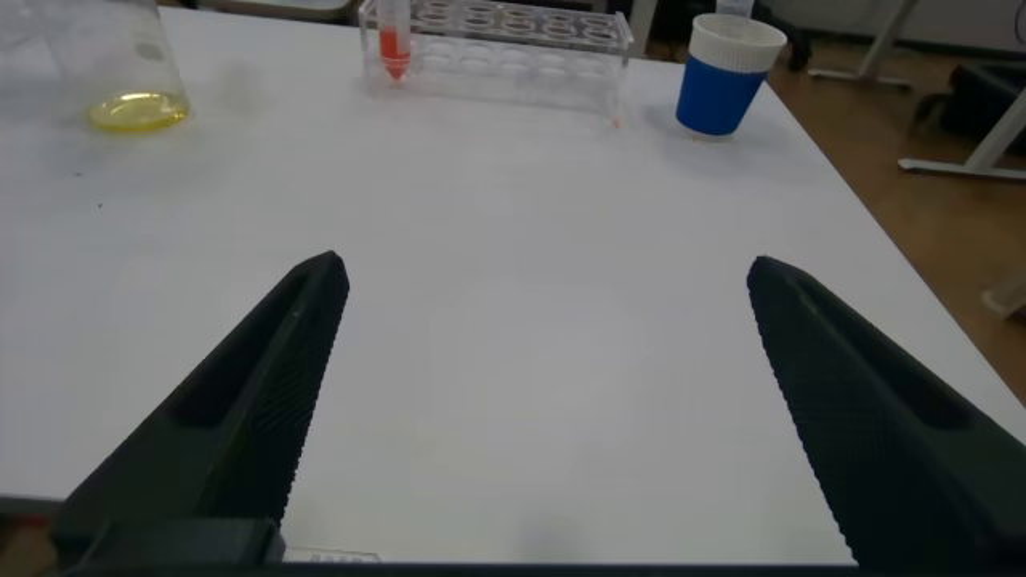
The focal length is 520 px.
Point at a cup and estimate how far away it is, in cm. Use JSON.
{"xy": [735, 47], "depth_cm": 41.9}
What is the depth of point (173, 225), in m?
0.335
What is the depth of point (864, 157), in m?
2.107
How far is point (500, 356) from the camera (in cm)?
28.3
